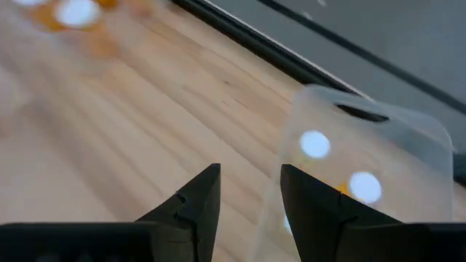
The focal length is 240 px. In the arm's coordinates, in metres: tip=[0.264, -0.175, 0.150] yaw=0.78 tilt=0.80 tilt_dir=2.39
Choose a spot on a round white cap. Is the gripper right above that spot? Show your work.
Round white cap: pixel (314, 142)
Going straight down, the gripper lands at: (246, 213)
Offset right in the picture ≈ 0.063 m
Offset up in the picture ≈ 0.055 m
Picture right, in the arm's axes = (cos(yaw), sin(yaw)) = (cos(0.78), sin(0.78)) = (0.711, 0.703)
Picture up, in the arm's axes = (-sin(yaw), cos(yaw)) = (-0.703, 0.711)
Move = offset right * picture right + offset up * picture up = 0.063 * (0.711, 0.703) + 0.055 * (-0.703, 0.711) = (0.006, 0.083) m
Goal = tip + move = (0.264, -0.175) + (0.006, 0.083) = (0.270, -0.092) m
Distance to move = sqrt(0.006^2 + 0.083^2) = 0.083 m
Lined up (within 0.02 m)? 0.083 >= 0.02, so no
